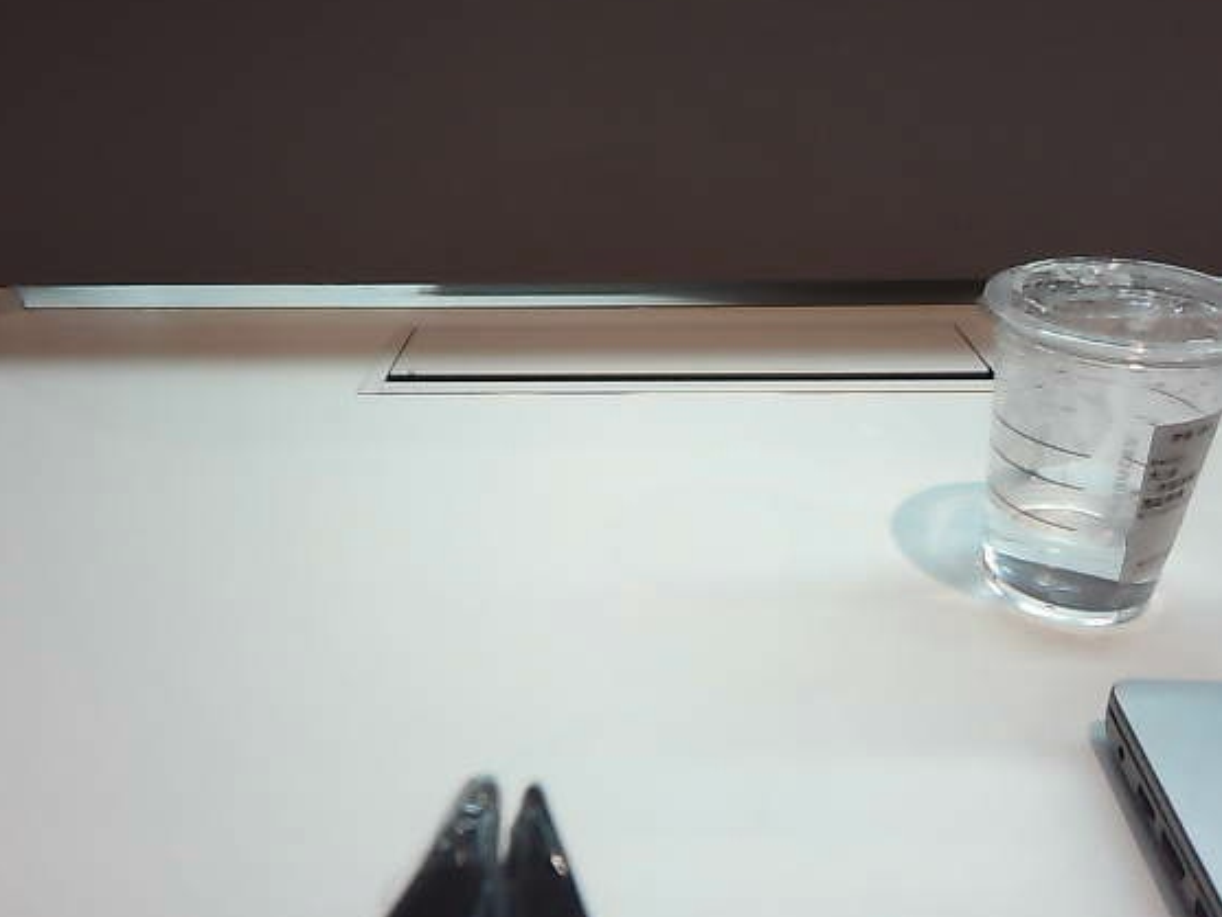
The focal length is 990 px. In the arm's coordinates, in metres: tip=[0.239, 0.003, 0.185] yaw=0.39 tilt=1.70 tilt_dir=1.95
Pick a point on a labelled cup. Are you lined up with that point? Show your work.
Labelled cup: pixel (1115, 446)
Going straight down, the gripper lands: below the image
Error right in the image ≈ 0.189 m
Error up in the image ≈ 0.261 m
Image right, in the arm's axes = (cos(yaw), sin(yaw)) = (cos(0.39), sin(0.39)) = (0.925, 0.380)
Image up, in the arm's axes = (-sin(yaw), cos(yaw)) = (-0.380, 0.925)
Move = error right × image right + error up × image up = 0.189 × (0.925, 0.380) + 0.261 × (-0.380, 0.925) = (0.076, 0.313) m
Goal = tip + move = (0.239, 0.003) + (0.076, 0.313) = (0.315, 0.316) m
Length of the move = √(0.076² + 0.313²) = 0.322 m
Lined up (within 0.02 m)? 0.322 ≥ 0.02, so no
